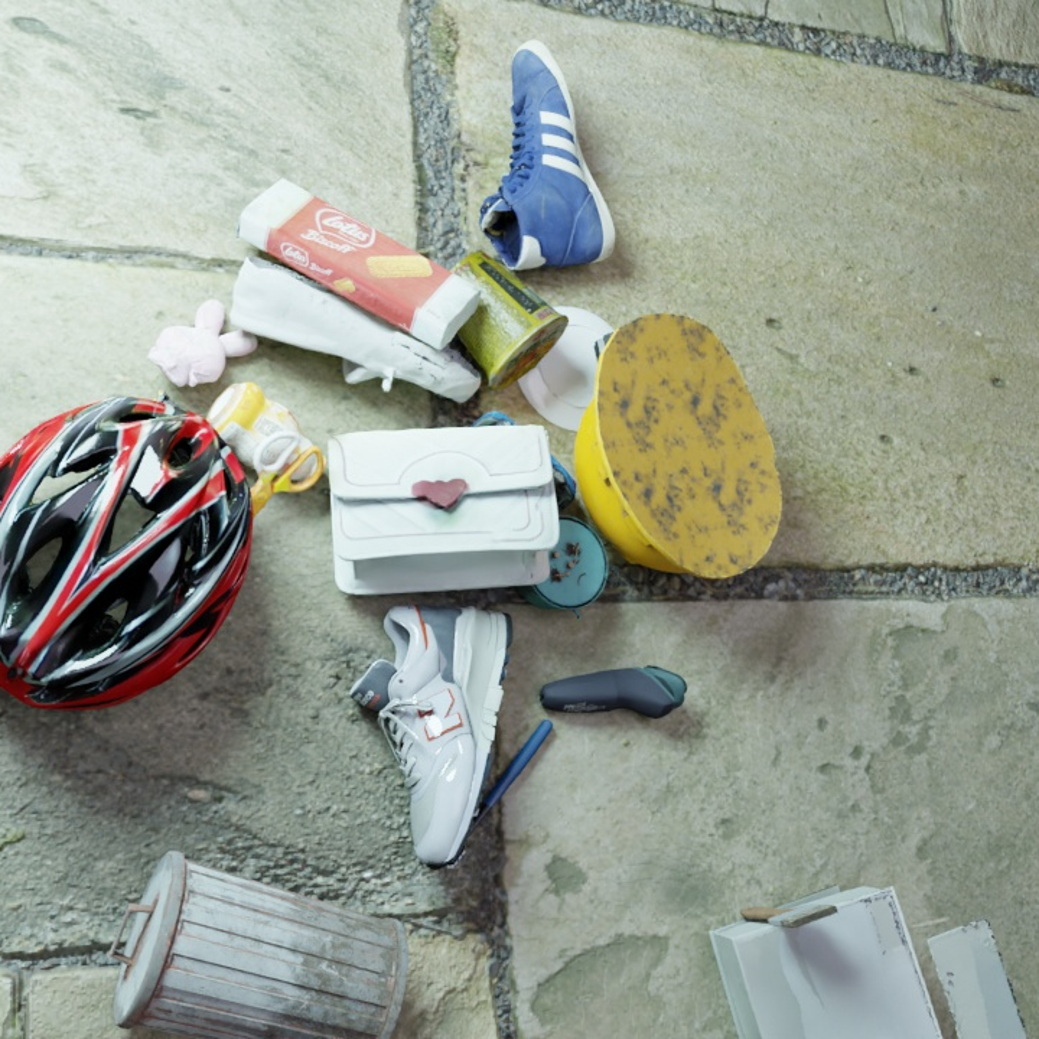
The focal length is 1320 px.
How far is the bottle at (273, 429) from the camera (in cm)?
117.3
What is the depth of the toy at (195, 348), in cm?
117.9
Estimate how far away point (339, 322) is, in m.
1.18
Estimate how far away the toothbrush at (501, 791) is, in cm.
119.2
